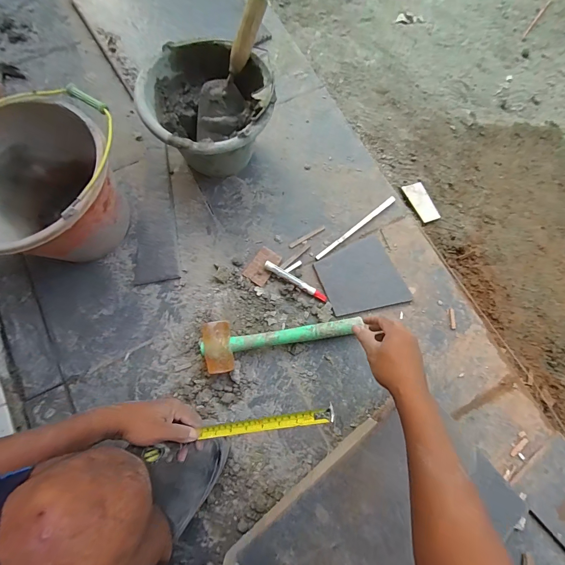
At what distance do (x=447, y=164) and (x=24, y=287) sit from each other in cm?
106.6

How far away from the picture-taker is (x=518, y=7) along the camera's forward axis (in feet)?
3.818

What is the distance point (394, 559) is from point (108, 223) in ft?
2.406

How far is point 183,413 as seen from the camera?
1.511ft

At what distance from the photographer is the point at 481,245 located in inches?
29.69

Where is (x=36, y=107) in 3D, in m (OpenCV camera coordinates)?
(-0.466, -0.330, 0.588)

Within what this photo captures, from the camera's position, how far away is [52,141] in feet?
2.106

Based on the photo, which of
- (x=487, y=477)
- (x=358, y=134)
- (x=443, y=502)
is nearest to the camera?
(x=443, y=502)

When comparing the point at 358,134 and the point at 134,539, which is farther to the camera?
the point at 358,134

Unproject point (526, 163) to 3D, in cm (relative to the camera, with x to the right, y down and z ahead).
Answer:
(69.4, -33.9, 88.8)

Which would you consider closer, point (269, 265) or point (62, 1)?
point (269, 265)

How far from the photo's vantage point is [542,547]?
53.9 cm

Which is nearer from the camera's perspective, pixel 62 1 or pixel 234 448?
pixel 234 448

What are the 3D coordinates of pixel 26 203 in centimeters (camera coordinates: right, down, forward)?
(-52.4, -16.2, 63.7)

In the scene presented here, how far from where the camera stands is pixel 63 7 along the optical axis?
83.8cm

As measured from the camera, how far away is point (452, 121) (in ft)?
2.904

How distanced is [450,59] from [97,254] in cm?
117.9

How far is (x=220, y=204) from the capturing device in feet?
2.303

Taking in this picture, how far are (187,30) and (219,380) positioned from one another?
0.921 metres

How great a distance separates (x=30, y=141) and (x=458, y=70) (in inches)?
46.29

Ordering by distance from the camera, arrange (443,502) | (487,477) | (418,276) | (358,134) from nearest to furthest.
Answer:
(443,502)
(487,477)
(418,276)
(358,134)

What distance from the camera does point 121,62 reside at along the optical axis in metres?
0.782

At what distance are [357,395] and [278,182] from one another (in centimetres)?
49.3
